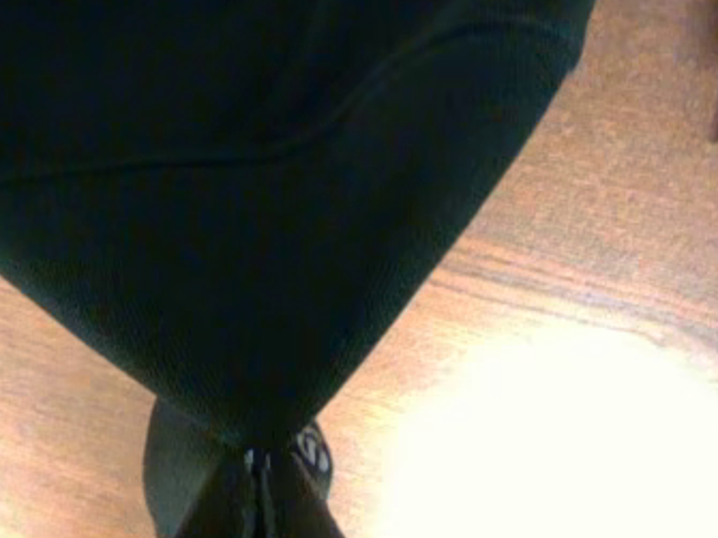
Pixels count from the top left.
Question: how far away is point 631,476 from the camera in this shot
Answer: 0.38 metres

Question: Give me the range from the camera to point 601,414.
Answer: 0.37 metres

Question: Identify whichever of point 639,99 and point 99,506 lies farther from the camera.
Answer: Point 99,506

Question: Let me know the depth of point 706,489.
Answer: 0.38 metres

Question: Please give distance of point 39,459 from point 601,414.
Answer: 0.31 metres

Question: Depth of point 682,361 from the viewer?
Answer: 0.36 metres

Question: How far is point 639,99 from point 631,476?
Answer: 0.19 metres

